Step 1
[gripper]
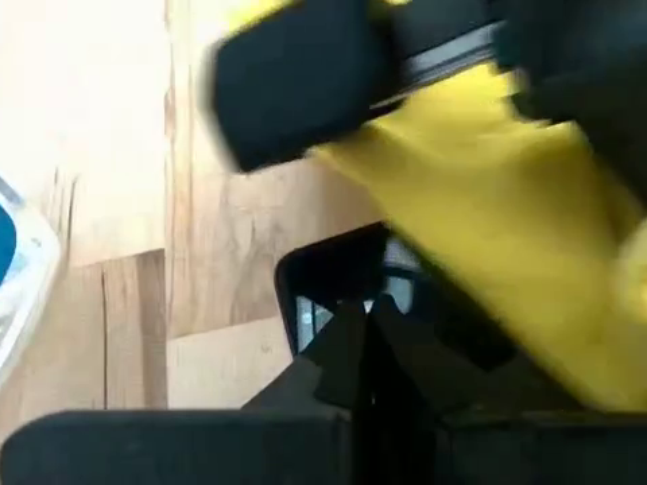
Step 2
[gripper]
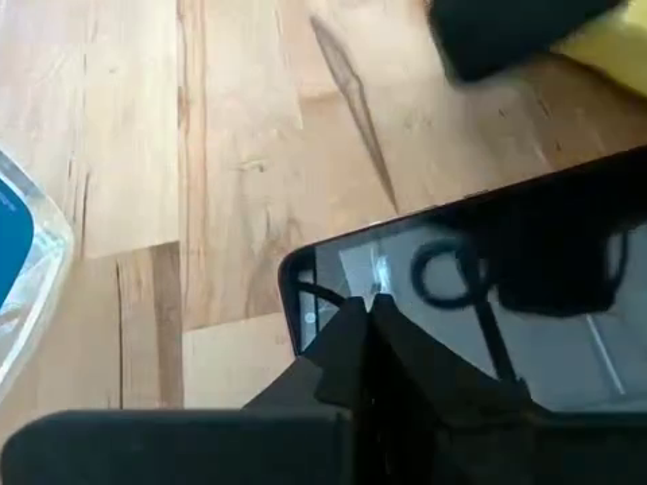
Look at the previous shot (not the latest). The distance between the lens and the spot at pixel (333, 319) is 92 millimeters.
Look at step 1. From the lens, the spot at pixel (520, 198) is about 134 millimeters away.
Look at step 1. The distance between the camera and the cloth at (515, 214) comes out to 133 millimeters.
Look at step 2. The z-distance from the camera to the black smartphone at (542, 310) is 136 millimeters.
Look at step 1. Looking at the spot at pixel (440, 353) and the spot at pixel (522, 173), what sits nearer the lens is the spot at pixel (440, 353).
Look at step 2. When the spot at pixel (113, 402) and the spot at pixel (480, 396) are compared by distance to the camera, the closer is the spot at pixel (480, 396).
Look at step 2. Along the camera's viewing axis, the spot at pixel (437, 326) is 139 millimeters out.
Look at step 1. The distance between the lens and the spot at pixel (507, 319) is 123 millimeters.
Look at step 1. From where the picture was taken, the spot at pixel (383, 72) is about 79 millimeters away.
